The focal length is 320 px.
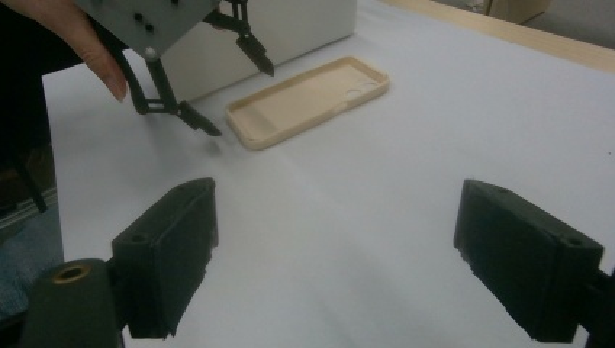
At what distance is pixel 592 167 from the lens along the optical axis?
0.237m

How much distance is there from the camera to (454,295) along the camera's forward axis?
0.189 m

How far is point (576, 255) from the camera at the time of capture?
0.205 ft

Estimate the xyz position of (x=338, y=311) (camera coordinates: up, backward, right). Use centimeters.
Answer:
(-8.4, -19.1, 1.9)

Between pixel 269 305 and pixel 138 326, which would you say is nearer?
pixel 138 326

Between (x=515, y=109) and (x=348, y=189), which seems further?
(x=515, y=109)

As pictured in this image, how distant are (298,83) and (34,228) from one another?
320 millimetres

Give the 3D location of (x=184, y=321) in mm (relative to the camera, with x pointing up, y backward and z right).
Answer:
(-93, -198, -77)

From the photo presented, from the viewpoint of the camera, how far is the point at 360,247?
0.218 meters

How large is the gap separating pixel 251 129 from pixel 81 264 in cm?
26.3

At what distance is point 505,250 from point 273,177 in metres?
0.211

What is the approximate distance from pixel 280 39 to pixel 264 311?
0.999 feet

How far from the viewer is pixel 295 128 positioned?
303mm

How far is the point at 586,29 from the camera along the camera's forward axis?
169.4cm

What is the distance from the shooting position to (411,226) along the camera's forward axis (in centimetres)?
22.4

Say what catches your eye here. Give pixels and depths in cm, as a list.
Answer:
- phone case (308,99): 34.2 cm

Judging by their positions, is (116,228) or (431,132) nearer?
(116,228)

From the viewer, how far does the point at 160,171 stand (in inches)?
11.59
